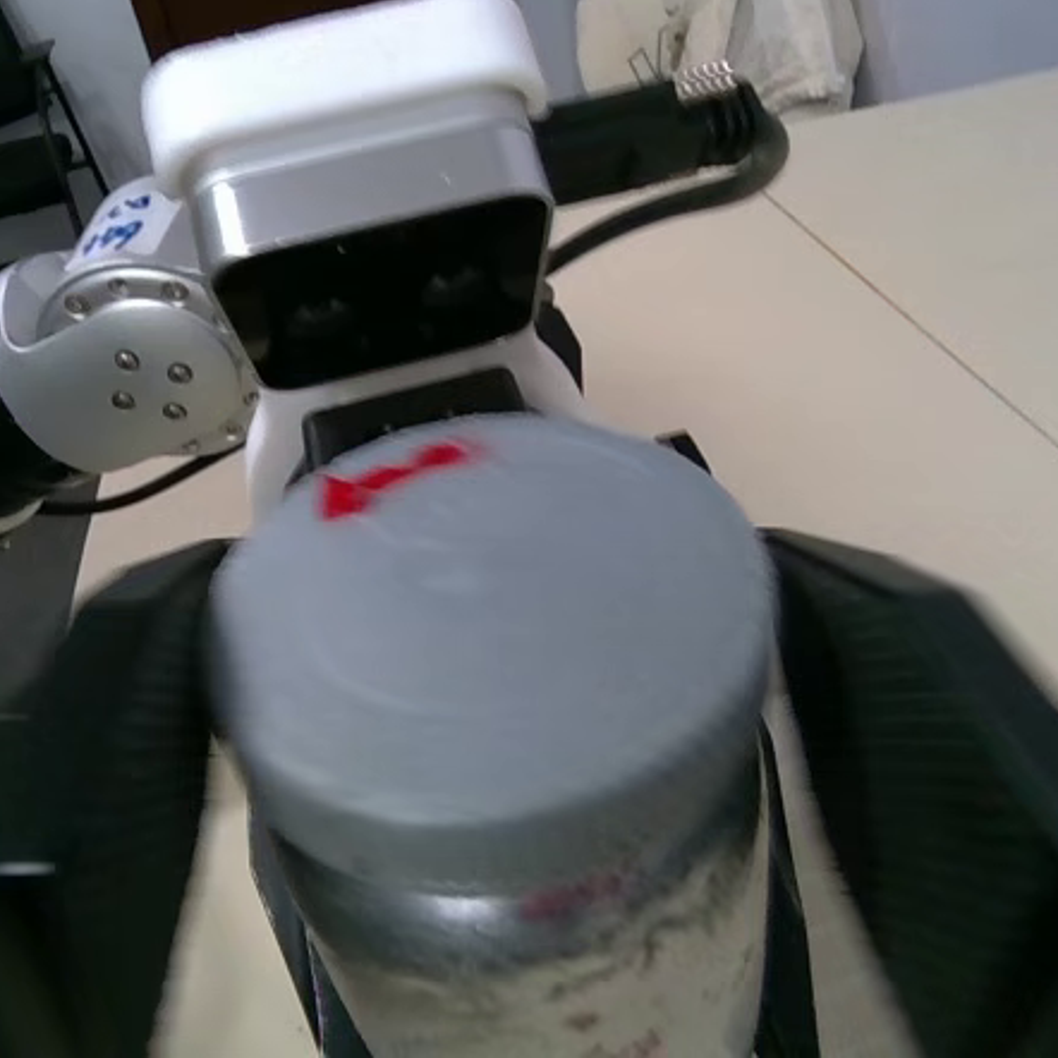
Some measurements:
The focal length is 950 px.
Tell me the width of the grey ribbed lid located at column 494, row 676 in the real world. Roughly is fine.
5 centimeters.
